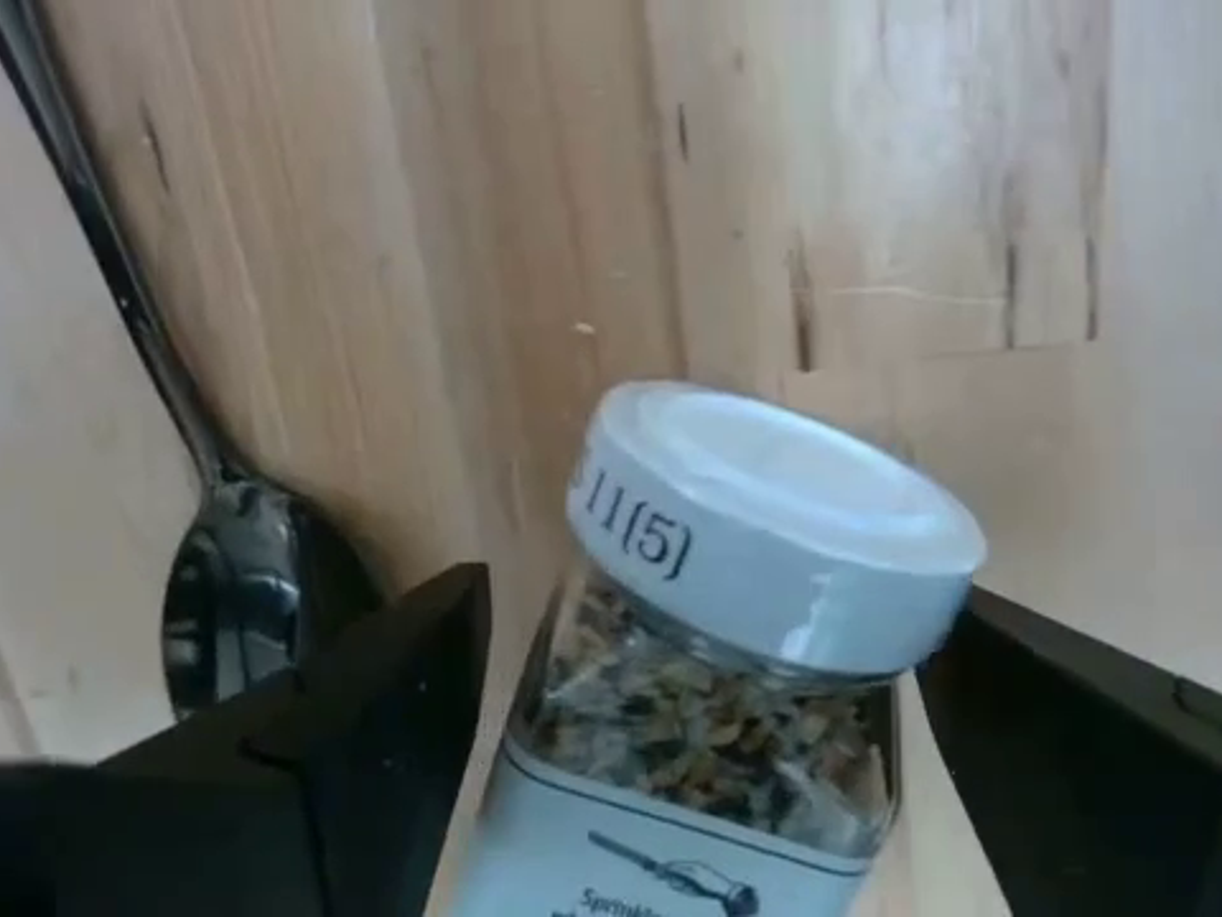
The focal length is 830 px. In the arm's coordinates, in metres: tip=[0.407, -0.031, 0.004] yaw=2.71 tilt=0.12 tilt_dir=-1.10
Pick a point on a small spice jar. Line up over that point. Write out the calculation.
Small spice jar: at (703, 689)
Where the gripper would land: (708, 605)
Error right in the image ~ -0.001 m
Error up in the image ~ 0.004 m
Image right, in the arm's axes = (cos(yaw), sin(yaw)) = (cos(2.71), sin(2.71)) = (-0.908, 0.418)
Image up, in the arm's axes = (-sin(yaw), cos(yaw)) = (-0.418, -0.908)
Move = error right * image right + error up * image up = -0.001 * (-0.908, 0.418) + 0.004 * (-0.418, -0.908) = (-0.001, -0.004) m
New position = tip + move = (0.407, -0.031) + (-0.001, -0.004) = (0.406, -0.035) m
Distance to move = sqrt((-0.001)**2 + (-0.004)**2) = 0.004 m
Lined up already (within 0.02 m)? 0.004 < 0.02, so yes
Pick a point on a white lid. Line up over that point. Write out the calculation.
White lid: at (767, 520)
Where the gripper would land: (708, 605)
Error right in the image ~ 0.005 m
Error up in the image ~ 0.021 m
Image right, in the arm's axes = (cos(yaw), sin(yaw)) = (cos(2.71), sin(2.71)) = (-0.908, 0.418)
Image up, in the arm's axes = (-sin(yaw), cos(yaw)) = (-0.418, -0.908)
Move = error right * image right + error up * image up = 0.005 * (-0.908, 0.418) + 0.021 * (-0.418, -0.908) = (-0.013, -0.017) m
New position = tip + move = (0.407, -0.031) + (-0.013, -0.017) = (0.394, -0.048) m
Distance to move = sqrt((-0.013)**2 + (-0.017)**2) = 0.021 m
Lined up already (within 0.02 m)? 0.021 >= 0.02, so no
